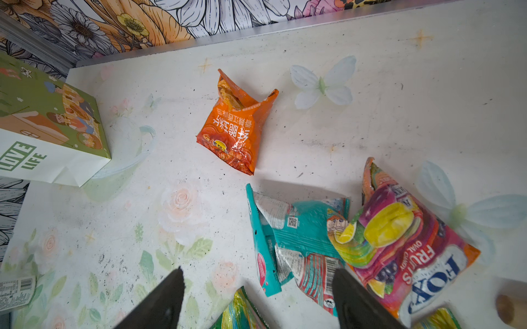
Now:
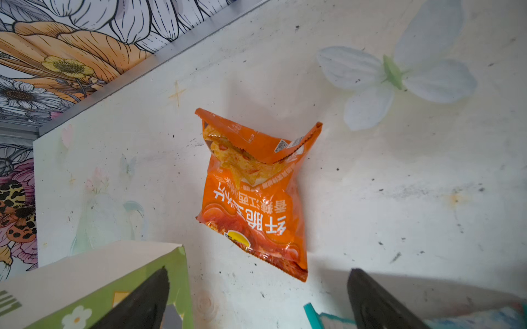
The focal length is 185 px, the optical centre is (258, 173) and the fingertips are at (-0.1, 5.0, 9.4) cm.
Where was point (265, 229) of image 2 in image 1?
[237, 136]
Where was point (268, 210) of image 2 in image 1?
[242, 123]
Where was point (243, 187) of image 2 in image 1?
[232, 110]
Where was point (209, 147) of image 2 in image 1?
[219, 91]
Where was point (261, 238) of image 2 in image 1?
[233, 141]
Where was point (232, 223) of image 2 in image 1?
[219, 136]
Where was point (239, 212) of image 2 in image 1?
[225, 129]
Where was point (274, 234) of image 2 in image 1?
[241, 139]
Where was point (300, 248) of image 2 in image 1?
[253, 156]
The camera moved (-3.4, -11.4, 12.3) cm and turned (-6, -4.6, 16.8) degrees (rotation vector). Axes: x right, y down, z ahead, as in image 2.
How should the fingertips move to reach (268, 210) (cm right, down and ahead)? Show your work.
Match in image 1: (242, 123)
Lens distortion: small, but non-square pixels can throw off triangulation
Estimated depth ≈ 13.8 cm
Right of the camera ≈ 0.8 cm
Down from the camera ≈ 2.6 cm
Offset = (right, down, depth) − fingertips = (0.8, 2.6, 13.8) − (-0.1, 5.0, 9.4) = (0.9, -2.4, 4.4) cm
Between the fingers? no
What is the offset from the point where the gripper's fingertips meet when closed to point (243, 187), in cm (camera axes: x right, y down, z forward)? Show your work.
Match in image 1: (232, 110)
Lens distortion: small, but non-square pixels can throw off triangulation
Estimated depth ≈ 14.4 cm
Right of the camera = (x − centre x) × depth / focal length = (243 − 258) × 14.4 / 185 = -1.2 cm
Down from the camera = (y − centre y) × depth / focal length = (187 − 173) × 14.4 / 185 = 1.1 cm
Offset = (right, down, depth) − fingertips = (-1.2, 1.1, 14.4) − (-0.1, 5.0, 9.4) = (-1.1, -3.9, 5.0) cm
Between the fingers? no
